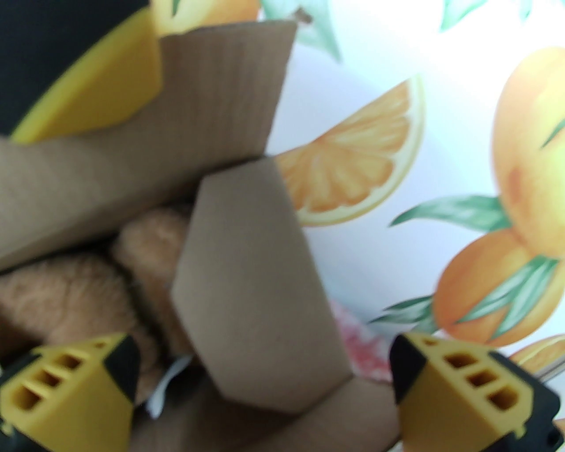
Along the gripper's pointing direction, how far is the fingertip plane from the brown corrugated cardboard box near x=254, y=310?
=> 3 centimeters along the approach axis.
